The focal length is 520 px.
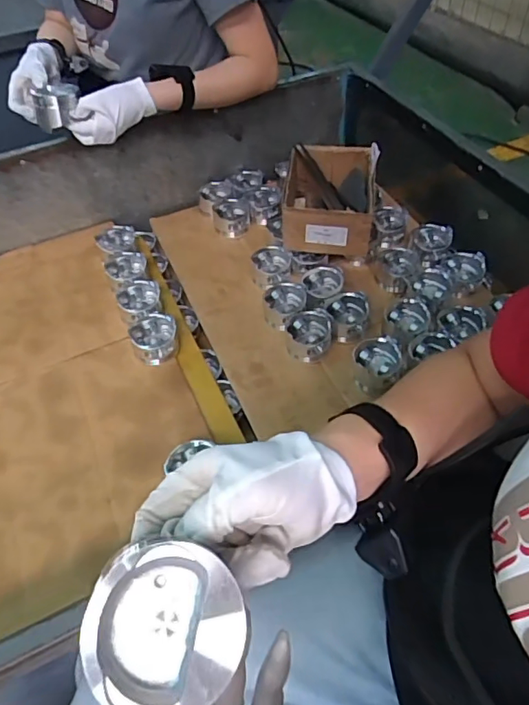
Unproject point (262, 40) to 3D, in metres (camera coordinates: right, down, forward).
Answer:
(-0.004, -0.549, 0.861)

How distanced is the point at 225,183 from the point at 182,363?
0.431 m

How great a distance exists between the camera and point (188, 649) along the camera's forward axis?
25.3 cm

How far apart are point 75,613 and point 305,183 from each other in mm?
793

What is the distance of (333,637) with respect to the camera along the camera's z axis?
0.468 metres

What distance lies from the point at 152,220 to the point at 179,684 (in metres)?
0.899

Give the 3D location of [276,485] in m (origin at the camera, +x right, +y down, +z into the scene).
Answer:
(0.006, 0.071, 0.287)

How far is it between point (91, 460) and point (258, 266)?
0.425 meters

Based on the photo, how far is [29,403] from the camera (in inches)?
31.17

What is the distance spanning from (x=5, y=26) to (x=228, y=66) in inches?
54.85

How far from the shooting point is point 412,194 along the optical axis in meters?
1.725

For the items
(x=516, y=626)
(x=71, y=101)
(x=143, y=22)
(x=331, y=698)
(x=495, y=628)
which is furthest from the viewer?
(x=143, y=22)

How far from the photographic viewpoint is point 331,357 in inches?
32.38

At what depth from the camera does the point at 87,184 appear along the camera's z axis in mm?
955

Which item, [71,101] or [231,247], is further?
[231,247]

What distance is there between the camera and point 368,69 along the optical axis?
3.426 feet

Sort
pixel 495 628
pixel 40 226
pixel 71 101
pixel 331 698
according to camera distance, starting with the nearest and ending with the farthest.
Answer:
pixel 495 628 < pixel 331 698 < pixel 71 101 < pixel 40 226

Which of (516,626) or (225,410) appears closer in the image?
(516,626)

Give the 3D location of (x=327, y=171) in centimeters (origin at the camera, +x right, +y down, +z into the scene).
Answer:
(12.2, -34.9, 96.6)

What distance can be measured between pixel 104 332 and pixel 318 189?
0.467 metres

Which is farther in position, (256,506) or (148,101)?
(148,101)

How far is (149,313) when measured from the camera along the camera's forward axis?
0.832 metres

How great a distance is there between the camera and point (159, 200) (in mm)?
1035
